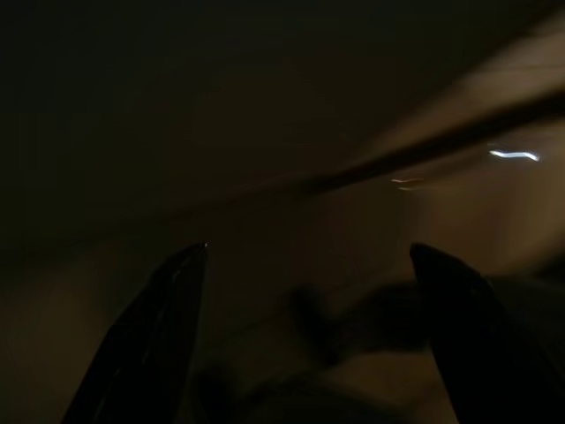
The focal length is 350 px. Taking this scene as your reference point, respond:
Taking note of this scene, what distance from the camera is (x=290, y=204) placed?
0.822m

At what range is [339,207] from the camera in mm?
859

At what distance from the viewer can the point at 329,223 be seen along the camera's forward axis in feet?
2.778

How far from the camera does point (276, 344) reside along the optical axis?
2.603ft

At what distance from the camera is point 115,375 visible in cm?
6.5

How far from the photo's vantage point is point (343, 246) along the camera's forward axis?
0.853 metres

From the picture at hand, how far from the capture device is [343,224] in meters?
0.858

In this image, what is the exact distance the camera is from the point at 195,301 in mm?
97

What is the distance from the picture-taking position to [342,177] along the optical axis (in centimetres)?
86.5
